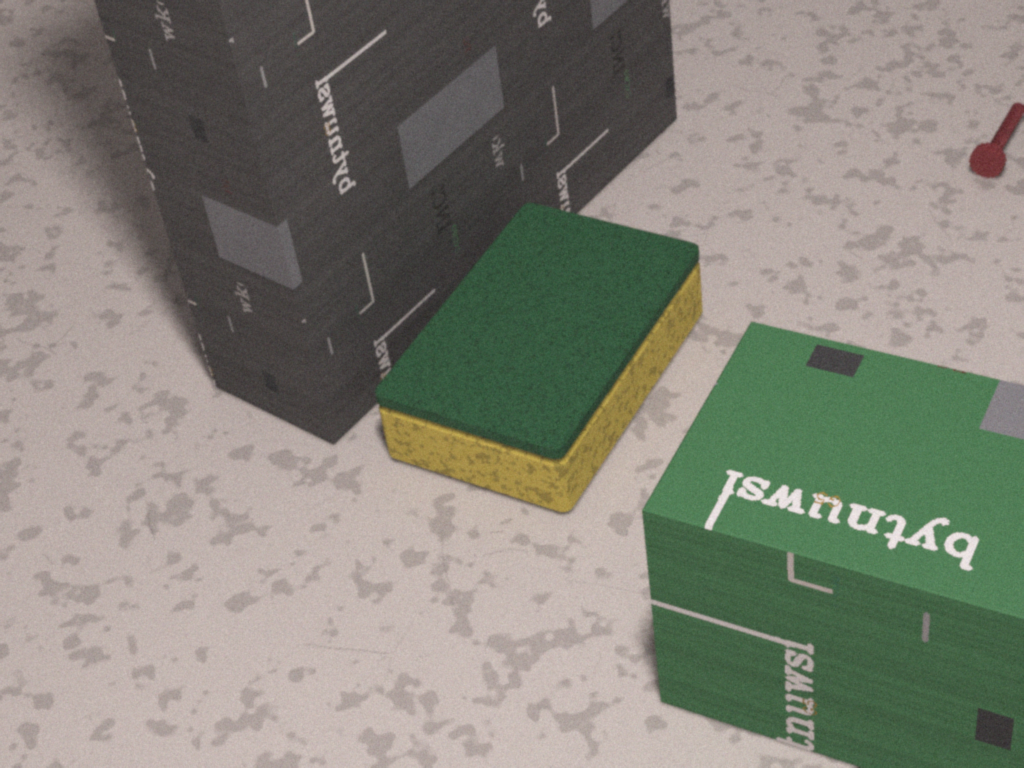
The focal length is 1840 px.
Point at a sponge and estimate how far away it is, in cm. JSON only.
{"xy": [542, 355], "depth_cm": 55.3}
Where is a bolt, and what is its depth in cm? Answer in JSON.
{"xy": [993, 152], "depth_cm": 62.7}
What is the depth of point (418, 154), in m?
0.56
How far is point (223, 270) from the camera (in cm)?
55.1
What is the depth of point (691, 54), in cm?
71.0
